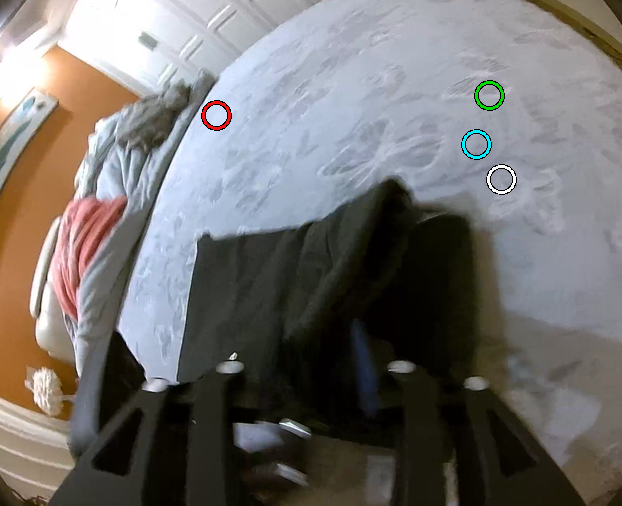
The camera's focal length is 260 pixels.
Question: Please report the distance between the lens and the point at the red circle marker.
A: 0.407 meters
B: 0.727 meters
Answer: B

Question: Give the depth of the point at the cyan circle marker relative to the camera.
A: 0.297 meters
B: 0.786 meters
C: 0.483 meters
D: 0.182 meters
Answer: D

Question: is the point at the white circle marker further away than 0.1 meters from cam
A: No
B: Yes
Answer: B

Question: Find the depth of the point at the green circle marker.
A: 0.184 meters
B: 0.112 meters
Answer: A

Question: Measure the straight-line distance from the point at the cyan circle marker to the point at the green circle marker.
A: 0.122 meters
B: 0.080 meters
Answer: B

